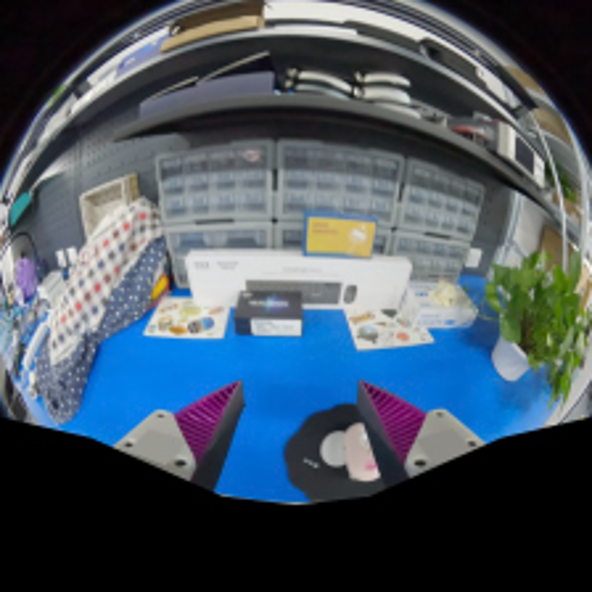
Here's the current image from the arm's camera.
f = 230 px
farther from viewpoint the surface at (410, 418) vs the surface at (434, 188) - The surface at (434, 188)
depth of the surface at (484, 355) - 44 cm
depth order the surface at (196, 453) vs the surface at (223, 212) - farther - The surface at (223, 212)
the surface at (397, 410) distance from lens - 10 cm
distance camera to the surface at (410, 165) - 42 cm
